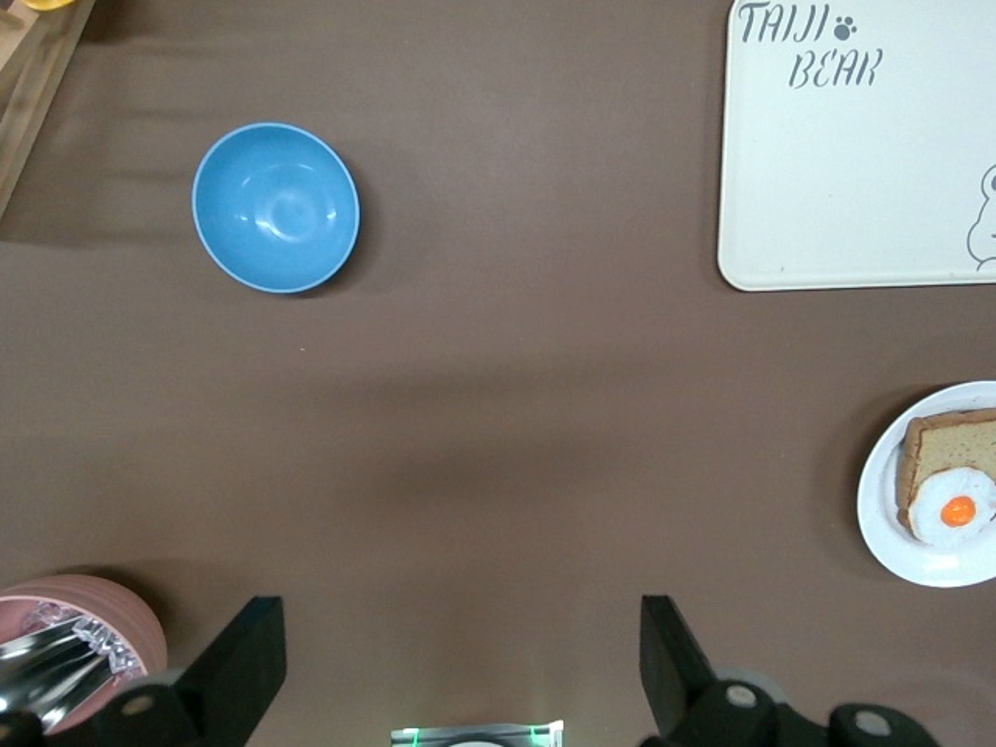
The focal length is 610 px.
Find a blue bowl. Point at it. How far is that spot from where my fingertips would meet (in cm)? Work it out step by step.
Where the fingertips would meet: at (464, 608), depth ~ 16.4 cm
Blue bowl: at (276, 207), depth ~ 52.3 cm
Forward = object depth - fingertip depth = 52.3 - 16.4 = 35.9 cm
Right of the fingertips ~ -18.7 cm
Down from the fingertips ~ -21.3 cm
Total distance = sqrt(forward**2 + right**2 + down**2) = sqrt(35.9**2 + (-18.7)**2 + (-21.3)**2) = 45.7 cm
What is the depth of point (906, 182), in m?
0.552
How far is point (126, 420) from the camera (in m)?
0.573
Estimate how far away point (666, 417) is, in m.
0.596
